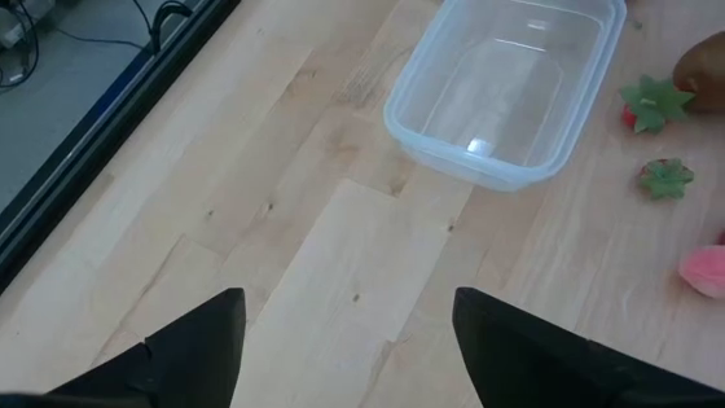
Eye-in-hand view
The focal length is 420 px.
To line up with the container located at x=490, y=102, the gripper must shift right.
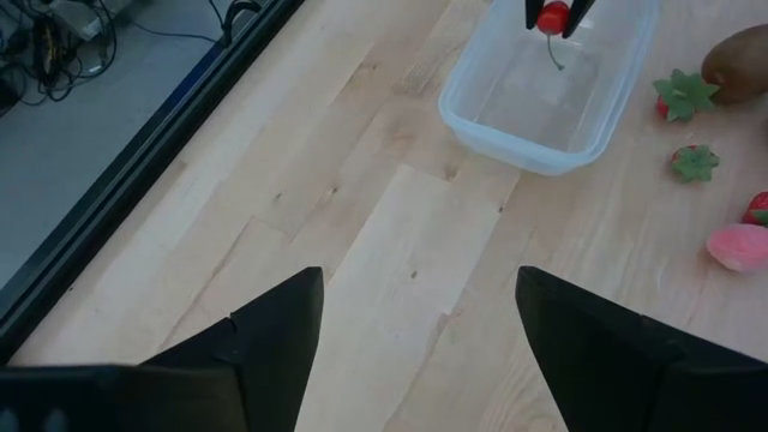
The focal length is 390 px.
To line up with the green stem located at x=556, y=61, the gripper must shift right.
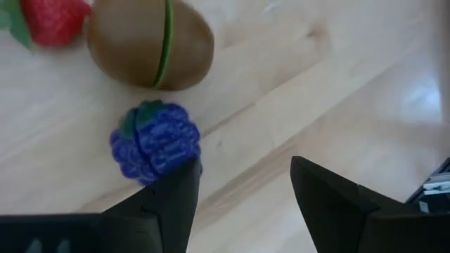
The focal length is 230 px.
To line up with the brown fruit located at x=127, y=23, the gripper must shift left.
